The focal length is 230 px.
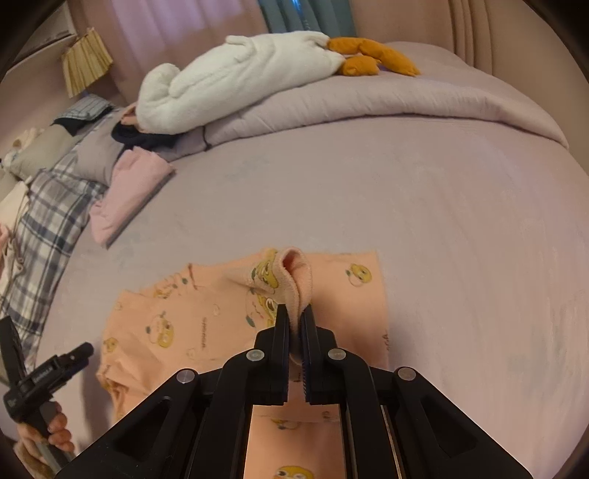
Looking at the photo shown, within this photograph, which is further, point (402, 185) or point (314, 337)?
point (402, 185)

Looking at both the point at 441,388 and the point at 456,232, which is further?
the point at 456,232

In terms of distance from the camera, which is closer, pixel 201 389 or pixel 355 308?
pixel 201 389

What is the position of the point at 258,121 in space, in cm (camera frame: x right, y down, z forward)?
(-7.8, -29.5, 44.3)

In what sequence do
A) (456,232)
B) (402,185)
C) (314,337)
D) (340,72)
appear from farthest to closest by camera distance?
(340,72), (402,185), (456,232), (314,337)

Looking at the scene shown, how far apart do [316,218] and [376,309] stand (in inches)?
5.36

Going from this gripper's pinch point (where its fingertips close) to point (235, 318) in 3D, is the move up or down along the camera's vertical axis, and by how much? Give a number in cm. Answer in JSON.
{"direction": "down", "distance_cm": 3.2}

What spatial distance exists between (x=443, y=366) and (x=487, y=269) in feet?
0.385

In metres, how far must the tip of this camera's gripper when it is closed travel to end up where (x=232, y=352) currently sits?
0.114

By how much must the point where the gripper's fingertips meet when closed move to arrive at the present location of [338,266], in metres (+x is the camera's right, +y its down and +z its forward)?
(0.044, -0.023, 0.096)

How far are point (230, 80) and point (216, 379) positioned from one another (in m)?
0.509

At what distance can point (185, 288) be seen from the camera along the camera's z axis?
264 millimetres

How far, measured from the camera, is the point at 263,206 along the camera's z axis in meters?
0.318

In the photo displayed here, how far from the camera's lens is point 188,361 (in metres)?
0.206

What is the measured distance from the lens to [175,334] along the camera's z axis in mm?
230

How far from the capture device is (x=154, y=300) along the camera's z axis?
0.881 feet

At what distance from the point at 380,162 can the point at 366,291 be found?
0.710 ft

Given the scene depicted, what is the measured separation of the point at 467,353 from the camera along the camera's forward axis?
14.4 cm

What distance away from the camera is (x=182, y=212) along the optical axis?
372 mm

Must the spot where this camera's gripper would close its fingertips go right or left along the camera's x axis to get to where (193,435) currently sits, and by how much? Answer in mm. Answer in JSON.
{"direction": "left", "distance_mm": 31}

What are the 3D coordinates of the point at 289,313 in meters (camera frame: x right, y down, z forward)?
(-0.002, 0.030, 0.110)

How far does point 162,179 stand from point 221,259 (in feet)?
1.084

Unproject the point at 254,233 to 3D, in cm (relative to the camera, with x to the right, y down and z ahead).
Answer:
(-5.1, -2.6, 29.2)

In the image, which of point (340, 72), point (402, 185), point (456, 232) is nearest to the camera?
point (456, 232)

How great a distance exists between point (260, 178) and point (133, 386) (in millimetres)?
363

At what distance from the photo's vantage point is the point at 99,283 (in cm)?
33.6

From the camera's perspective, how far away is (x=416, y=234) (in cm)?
22.8
